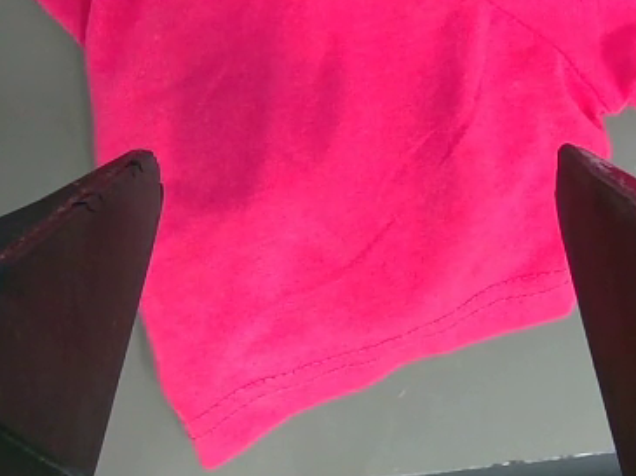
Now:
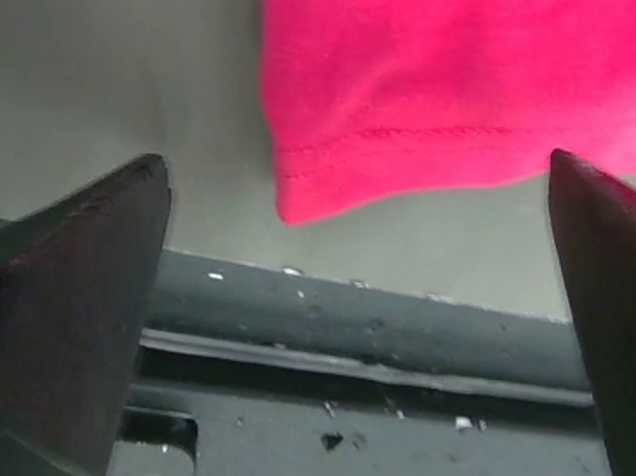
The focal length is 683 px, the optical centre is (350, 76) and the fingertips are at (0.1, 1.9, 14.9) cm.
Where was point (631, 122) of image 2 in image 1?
[448, 314]
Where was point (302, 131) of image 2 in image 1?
[197, 402]
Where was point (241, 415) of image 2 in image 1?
out of view
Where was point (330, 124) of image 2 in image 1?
[217, 389]
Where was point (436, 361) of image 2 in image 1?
out of view
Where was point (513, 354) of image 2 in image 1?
out of view
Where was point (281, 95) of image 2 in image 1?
[173, 384]
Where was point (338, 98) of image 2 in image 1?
[216, 370]
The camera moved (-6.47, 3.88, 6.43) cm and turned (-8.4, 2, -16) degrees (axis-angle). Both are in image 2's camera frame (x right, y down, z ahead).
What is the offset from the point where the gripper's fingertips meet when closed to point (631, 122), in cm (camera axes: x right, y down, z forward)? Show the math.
Same point in image 1: (448, 314)
Lens distortion: small
With the camera's turn undone = (448, 314) rotated by (8.4, -2, 16) degrees = (368, 221)
Disparity in x = 368 - 631 = -263 px
Pixels from centre = 368 - 350 = 18 px
Depth = (focal length × move right - pixels from centre × move ahead) / disparity = (683 × (-6.47) - 18 × 6.43) / (-263) = (-4419.01 - 115.74) / (-263) = -4534.75 / (-263) = 17.2 cm
Right of the camera = (x - centre x) × depth / focal length = (631 - 350) × 17.2 / 683 = 7.1 cm
Down from the camera = (y - centre y) × depth / focal length = (122 - 76) × 17.2 / 683 = 1.2 cm
Offset = (right, down, depth) - fingertips = (7.1, 1.2, 17.2) - (0.1, 1.9, 14.9) = (7.0, -0.7, 2.3) cm
Is that point where the fingertips would close? no
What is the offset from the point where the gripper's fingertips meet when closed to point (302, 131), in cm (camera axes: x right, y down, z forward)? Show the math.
Same point in image 1: (197, 402)
Lens distortion: small
With the camera's turn undone = (197, 402) rotated by (8.4, -2, 16) degrees = (113, 236)
Disparity in x = 113 - 302 = -189 px
Pixels from centre = 113 - 350 = -237 px
Depth = (focal length × move right - pixels from centre × move ahead) / disparity = (683 × (-6.47) - (-237) × 6.43) / (-189) = (-4419.01 - (-1523.91)) / (-189) = -2895.1 / (-189) = 15.3 cm
Right of the camera = (x - centre x) × depth / focal length = (302 - 350) × 15.3 / 683 = -1.1 cm
Down from the camera = (y - centre y) × depth / focal length = (131 - 76) × 15.3 / 683 = 1.2 cm
Offset = (right, down, depth) - fingertips = (-1.1, 1.2, 15.3) - (0.1, 1.9, 14.9) = (-1.2, -0.7, 0.4) cm
Is that point where the fingertips would close? maybe
